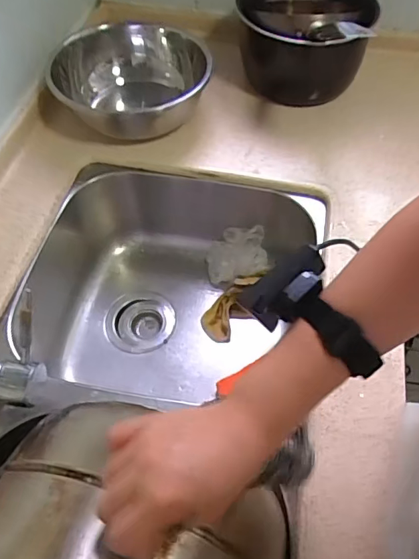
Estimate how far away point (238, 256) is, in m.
0.750
